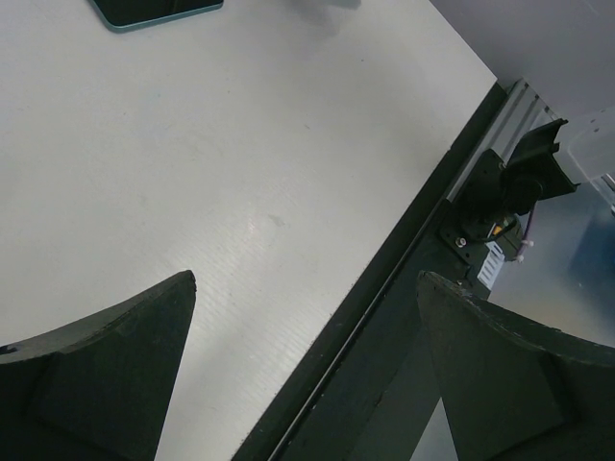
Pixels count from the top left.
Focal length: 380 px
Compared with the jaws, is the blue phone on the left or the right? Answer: Left.
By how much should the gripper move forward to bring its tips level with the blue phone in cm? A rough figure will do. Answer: 35 centimetres.
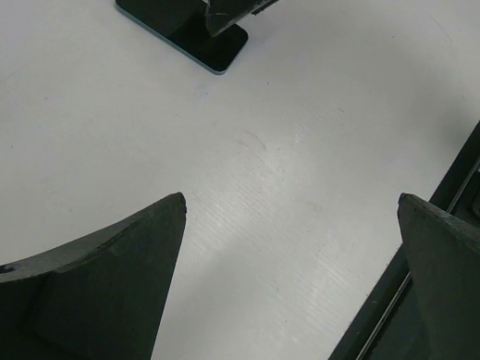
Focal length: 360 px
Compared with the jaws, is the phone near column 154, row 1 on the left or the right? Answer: Left.
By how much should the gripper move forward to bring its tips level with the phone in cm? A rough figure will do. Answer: 32 centimetres.
